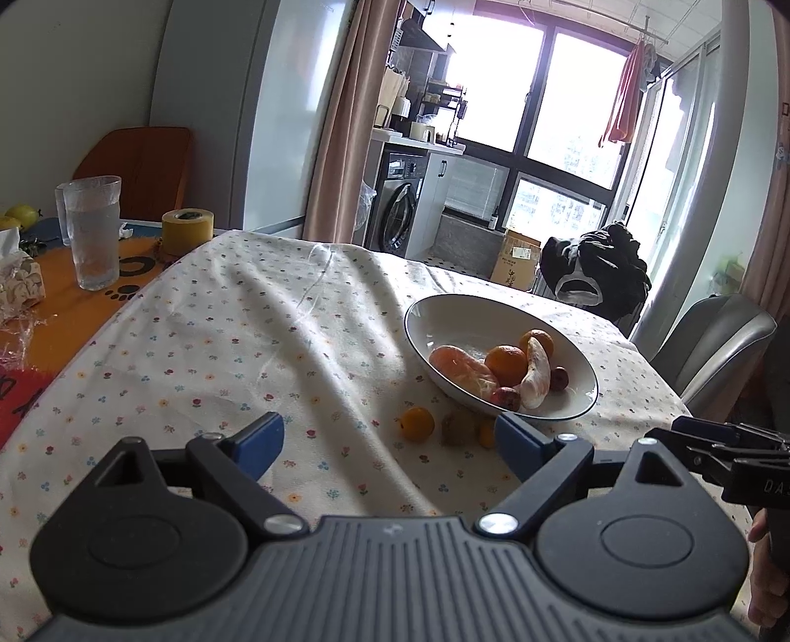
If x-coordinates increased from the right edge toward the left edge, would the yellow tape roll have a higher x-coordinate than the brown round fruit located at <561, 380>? yes
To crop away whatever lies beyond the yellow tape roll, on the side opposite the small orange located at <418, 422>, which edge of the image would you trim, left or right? left
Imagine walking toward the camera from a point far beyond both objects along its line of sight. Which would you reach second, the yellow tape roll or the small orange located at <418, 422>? the small orange
